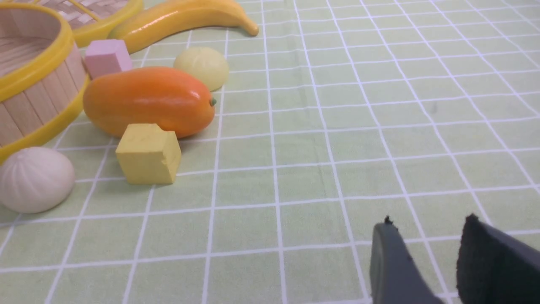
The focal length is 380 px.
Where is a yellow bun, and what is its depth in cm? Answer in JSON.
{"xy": [202, 67], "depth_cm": 37.8}
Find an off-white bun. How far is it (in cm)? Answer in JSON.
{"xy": [35, 179], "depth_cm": 27.3}
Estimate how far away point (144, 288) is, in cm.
23.8
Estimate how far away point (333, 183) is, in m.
0.296
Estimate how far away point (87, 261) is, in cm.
25.4
